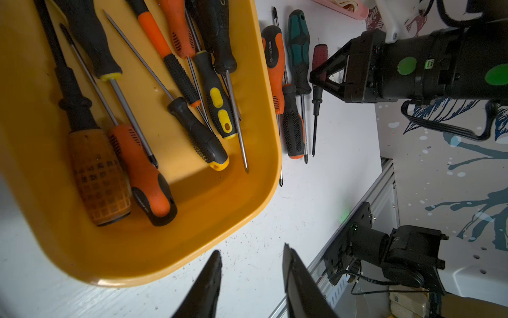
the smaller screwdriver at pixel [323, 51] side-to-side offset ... right by 10 cm
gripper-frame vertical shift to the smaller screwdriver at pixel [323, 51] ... up by 10 cm
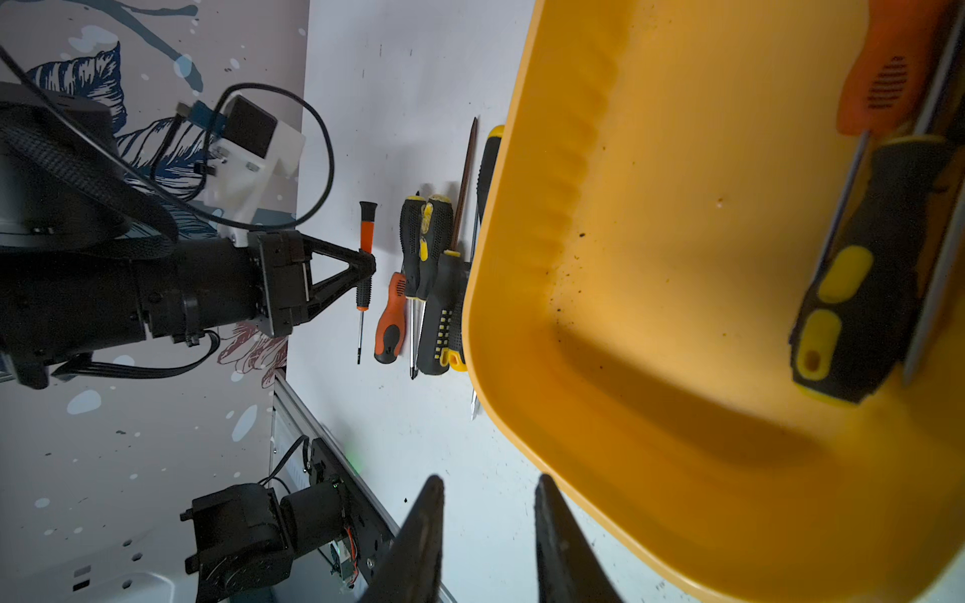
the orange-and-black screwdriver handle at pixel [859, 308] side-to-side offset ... right by 12 cm
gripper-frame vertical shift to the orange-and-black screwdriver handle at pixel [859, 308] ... up by 4 cm
